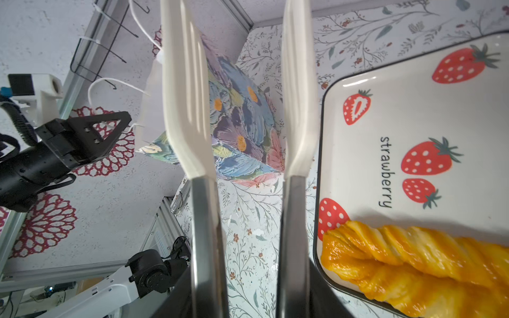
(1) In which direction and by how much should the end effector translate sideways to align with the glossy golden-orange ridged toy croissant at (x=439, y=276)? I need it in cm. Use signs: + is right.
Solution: 21.8
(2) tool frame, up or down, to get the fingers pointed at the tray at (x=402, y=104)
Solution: up
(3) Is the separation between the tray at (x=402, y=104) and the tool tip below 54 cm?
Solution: yes
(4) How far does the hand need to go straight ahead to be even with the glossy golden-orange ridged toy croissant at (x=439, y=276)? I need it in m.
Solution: 0.060
